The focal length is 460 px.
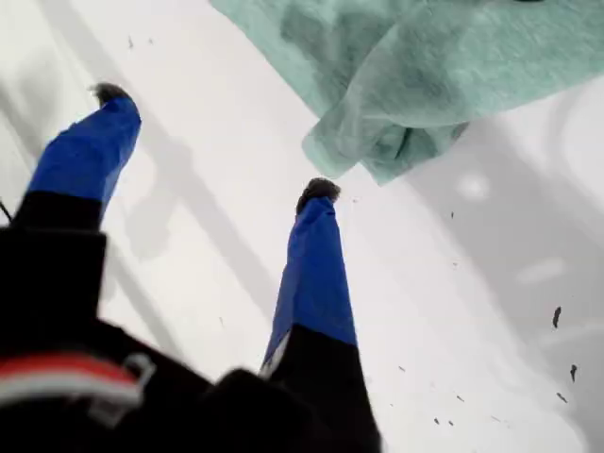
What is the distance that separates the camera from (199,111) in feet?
0.976

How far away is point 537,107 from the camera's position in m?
0.193

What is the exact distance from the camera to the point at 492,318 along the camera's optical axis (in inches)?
9.57

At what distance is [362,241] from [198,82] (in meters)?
0.140

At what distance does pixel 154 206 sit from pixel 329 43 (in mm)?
205

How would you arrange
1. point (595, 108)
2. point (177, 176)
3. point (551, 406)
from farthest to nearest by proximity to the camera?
point (177, 176) > point (551, 406) > point (595, 108)

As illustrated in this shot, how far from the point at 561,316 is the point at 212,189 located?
0.221 meters

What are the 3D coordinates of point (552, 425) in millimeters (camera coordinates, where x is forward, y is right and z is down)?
(247, 134, 105)

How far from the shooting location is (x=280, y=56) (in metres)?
0.243

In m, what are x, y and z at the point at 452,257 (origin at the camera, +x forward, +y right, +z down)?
(0.242, 0.080, 0.016)

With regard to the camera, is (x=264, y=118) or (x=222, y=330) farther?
(x=222, y=330)

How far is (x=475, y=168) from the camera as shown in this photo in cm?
21.8

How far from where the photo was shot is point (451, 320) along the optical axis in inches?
10.12

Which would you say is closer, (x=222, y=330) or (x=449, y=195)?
(x=449, y=195)

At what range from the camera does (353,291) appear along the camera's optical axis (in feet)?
0.945

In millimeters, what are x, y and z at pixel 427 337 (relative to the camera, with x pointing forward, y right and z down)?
(270, 74, 64)

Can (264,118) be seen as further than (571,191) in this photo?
Yes

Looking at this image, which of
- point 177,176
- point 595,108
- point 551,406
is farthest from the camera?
point 177,176

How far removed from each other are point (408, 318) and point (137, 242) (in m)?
0.242

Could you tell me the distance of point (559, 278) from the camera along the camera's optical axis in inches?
8.53

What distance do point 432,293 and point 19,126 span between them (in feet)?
1.315

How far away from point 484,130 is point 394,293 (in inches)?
4.20

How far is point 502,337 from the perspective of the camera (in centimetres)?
24.4
